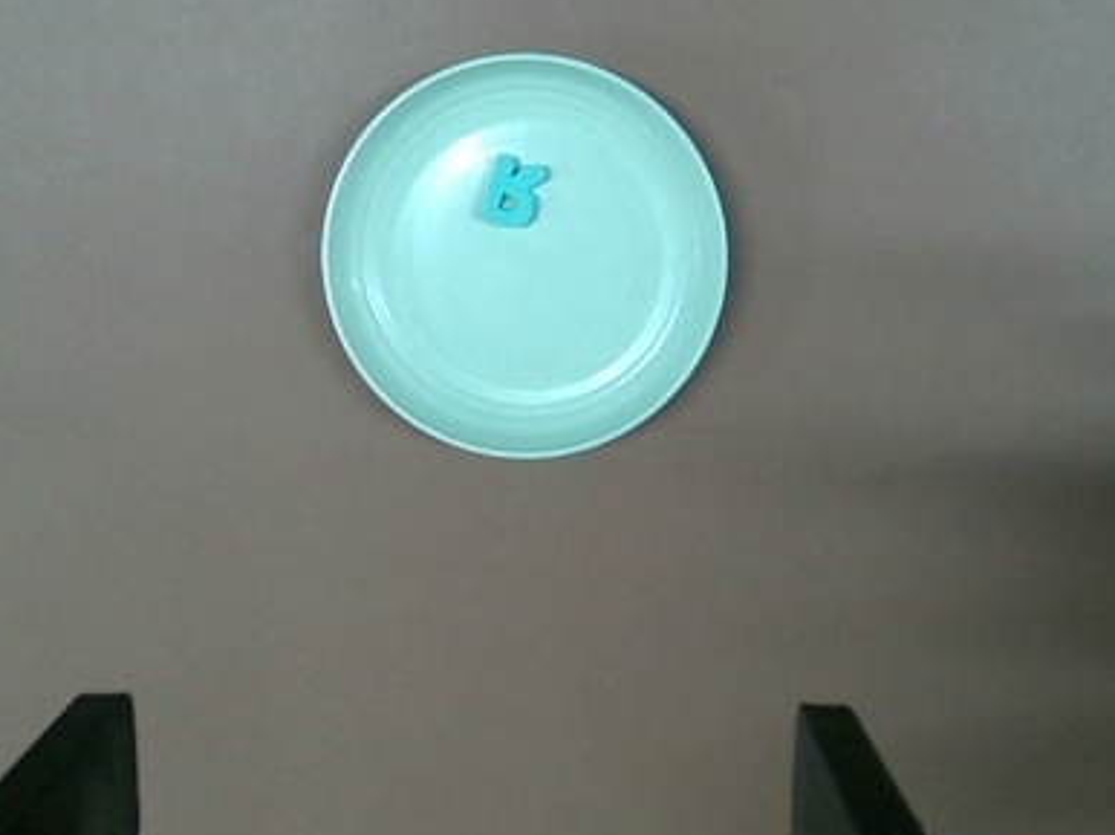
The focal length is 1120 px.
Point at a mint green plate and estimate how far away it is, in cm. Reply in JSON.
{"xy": [426, 371], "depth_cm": 57.8}
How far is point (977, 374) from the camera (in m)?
0.58
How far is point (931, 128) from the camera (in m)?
0.56
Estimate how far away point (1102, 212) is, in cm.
56.0
